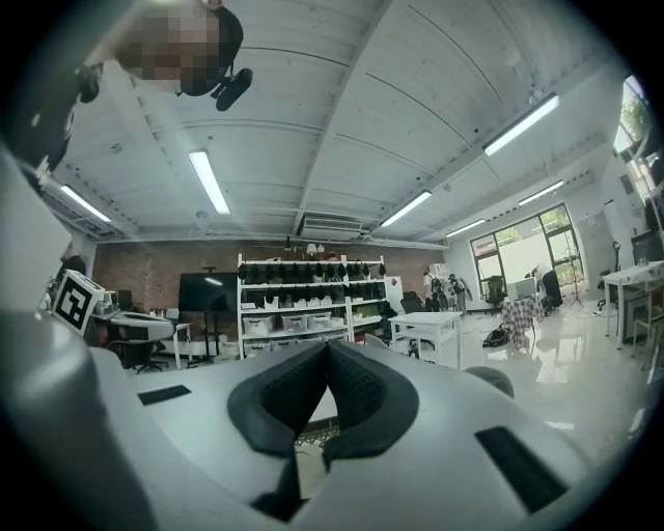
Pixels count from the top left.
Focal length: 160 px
Of the surface at (253, 193) and the surface at (323, 260), which sits deeper in the scene? -> surface at (323, 260)
Is the surface at (249, 126) more in the foreground than the surface at (249, 300)? Yes or no? -> Yes.
Estimate the camera's range to the surface at (459, 158). Measure in m. -> 1.65
